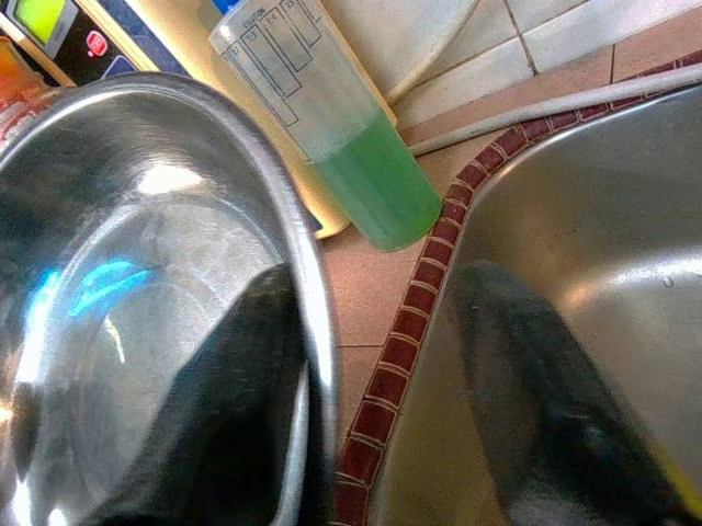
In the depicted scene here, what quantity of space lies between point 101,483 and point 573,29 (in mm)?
391

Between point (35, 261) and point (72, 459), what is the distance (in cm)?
7.1

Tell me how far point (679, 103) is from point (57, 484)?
351mm

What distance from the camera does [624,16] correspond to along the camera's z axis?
302mm

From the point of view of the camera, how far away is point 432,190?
0.961ft

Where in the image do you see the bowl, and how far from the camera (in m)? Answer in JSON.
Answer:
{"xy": [121, 251], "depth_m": 0.159}

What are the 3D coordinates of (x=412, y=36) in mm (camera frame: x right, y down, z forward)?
(56, -191, 370)

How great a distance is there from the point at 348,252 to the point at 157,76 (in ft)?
0.756

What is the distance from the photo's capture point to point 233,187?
0.133m

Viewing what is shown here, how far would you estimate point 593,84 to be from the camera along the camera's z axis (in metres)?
0.296

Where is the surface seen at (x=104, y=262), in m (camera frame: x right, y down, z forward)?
(-0.089, 0.000, 0.160)

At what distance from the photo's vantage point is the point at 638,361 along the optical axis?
301mm

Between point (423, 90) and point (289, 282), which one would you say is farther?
point (423, 90)

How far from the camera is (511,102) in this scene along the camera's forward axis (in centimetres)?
34.7

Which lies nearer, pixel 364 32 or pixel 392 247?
pixel 392 247

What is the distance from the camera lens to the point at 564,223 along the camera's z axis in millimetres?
321

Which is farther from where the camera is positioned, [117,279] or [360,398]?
[360,398]

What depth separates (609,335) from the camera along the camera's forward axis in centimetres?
32.3
